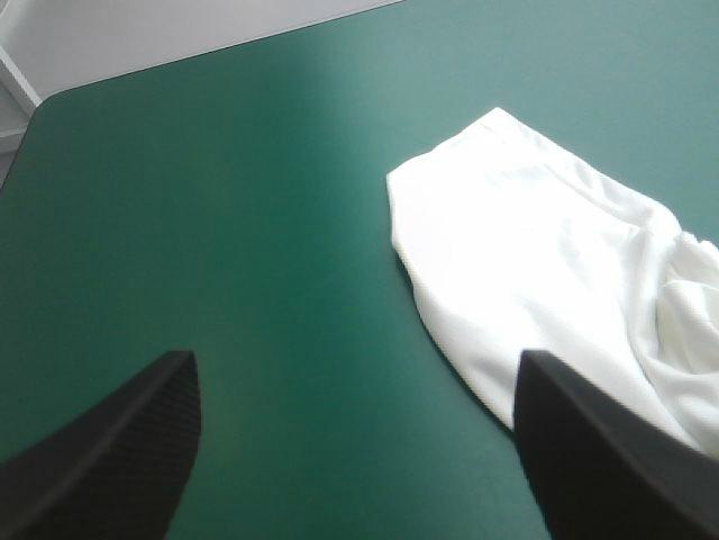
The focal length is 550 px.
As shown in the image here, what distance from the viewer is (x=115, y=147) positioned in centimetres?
53.4

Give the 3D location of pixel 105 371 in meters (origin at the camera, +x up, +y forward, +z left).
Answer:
(-0.084, 0.365, 0.163)

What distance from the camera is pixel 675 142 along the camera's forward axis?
15.28 inches

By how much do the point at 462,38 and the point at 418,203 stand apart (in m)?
0.21

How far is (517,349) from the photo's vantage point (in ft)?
1.02

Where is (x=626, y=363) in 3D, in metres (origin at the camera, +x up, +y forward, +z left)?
(-0.064, 0.294, -0.142)

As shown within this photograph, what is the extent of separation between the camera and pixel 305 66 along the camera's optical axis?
1.817ft

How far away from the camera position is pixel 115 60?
2.141 ft

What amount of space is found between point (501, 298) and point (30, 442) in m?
0.30

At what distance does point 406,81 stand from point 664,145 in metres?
0.22

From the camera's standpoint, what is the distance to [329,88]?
1.707 ft

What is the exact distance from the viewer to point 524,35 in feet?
1.67

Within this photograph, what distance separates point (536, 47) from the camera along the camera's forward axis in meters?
0.49

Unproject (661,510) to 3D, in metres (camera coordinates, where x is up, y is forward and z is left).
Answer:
(-0.032, 0.067, -0.037)

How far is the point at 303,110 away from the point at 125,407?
0.44 m

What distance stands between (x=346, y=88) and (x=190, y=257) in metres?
0.21

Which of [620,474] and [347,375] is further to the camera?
[347,375]

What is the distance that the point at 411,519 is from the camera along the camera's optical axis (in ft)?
0.88

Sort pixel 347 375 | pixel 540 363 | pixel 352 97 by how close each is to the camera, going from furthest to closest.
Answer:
1. pixel 352 97
2. pixel 347 375
3. pixel 540 363

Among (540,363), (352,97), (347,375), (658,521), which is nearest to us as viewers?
(658,521)

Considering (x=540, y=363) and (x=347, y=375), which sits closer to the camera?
(x=540, y=363)

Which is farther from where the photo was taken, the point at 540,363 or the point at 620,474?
the point at 540,363

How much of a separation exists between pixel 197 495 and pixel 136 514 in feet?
0.76
